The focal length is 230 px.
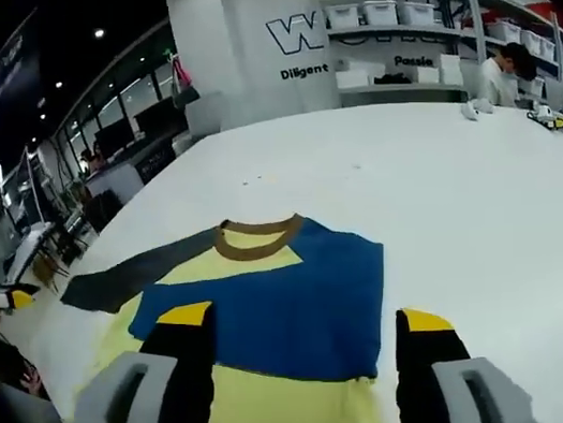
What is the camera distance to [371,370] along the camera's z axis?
5.21 inches

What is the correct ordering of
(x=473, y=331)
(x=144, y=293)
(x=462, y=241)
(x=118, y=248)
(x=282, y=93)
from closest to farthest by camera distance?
(x=473, y=331) < (x=462, y=241) < (x=144, y=293) < (x=118, y=248) < (x=282, y=93)

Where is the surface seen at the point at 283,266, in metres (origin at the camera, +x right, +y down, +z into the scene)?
(0.002, 0.064, 0.257)

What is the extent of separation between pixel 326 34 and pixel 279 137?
56.60 inches

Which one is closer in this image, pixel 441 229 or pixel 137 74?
pixel 441 229

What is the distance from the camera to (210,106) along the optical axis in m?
2.058

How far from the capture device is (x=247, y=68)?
86.30 inches

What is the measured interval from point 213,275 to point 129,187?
217.9cm

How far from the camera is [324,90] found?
2.236m

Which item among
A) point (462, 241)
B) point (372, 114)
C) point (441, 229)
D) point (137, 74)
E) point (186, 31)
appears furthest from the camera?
point (137, 74)

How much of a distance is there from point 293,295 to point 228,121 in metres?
1.084

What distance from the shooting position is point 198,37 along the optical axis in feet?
5.957

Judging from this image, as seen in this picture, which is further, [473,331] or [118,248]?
[118,248]

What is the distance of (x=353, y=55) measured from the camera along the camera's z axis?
191.4cm

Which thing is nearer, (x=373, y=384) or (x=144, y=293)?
(x=373, y=384)

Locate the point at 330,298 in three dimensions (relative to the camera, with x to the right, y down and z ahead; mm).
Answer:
(46, 85, 203)

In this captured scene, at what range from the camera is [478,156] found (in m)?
0.329

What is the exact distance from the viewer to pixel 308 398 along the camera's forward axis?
134 millimetres

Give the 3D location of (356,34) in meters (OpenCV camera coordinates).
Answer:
(0.749, -1.877, 1.762)

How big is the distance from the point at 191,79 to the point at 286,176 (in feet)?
7.960

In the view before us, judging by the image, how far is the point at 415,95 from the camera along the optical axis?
1.926 m

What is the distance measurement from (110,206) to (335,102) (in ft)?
8.890

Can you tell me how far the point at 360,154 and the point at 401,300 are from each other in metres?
0.347
